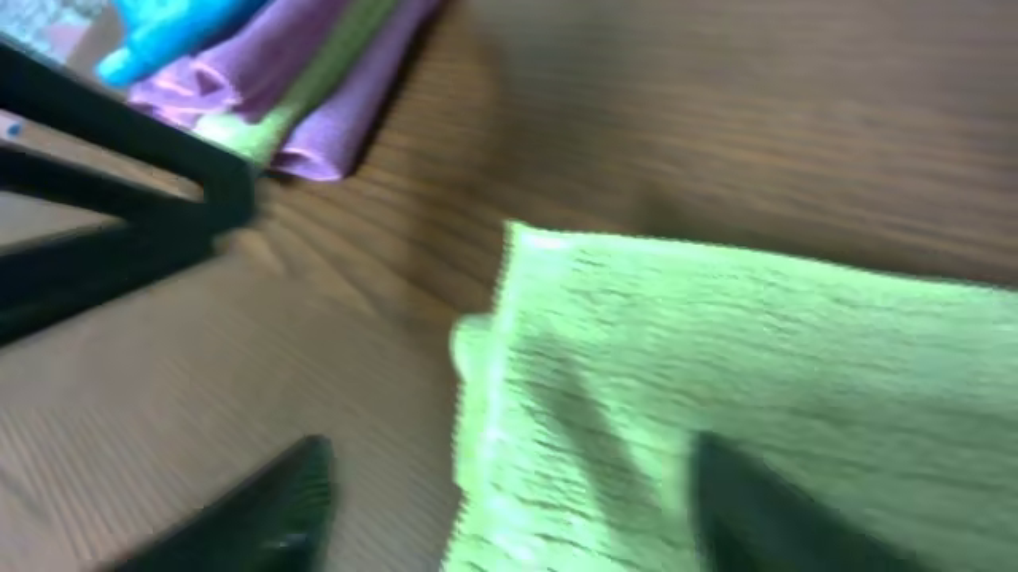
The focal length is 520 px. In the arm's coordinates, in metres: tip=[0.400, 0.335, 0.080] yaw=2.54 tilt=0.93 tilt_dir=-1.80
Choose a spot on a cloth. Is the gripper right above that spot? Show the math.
Cloth: at (652, 342)
Where the gripper would land: (576, 484)
Gap right in the image ≈ 0.023 m
Gap up in the image ≈ 0.033 m
Image right, in the arm's axes = (cos(yaw), sin(yaw)) = (cos(2.54), sin(2.54)) = (-0.824, 0.566)
Image up, in the arm's axes = (-sin(yaw), cos(yaw)) = (-0.566, -0.824)
Move = gap right × image right + gap up × image up = 0.023 × (-0.824, 0.566) + 0.033 × (-0.566, -0.824) = (-0.038, -0.014) m
Goal = tip + move = (0.400, 0.335) + (-0.038, -0.014) = (0.362, 0.321) m
Distance to move = √((-0.038)² + (-0.014)²) = 0.040 m
Lined up (within 0.02 m)? 0.040 ≥ 0.02, so no
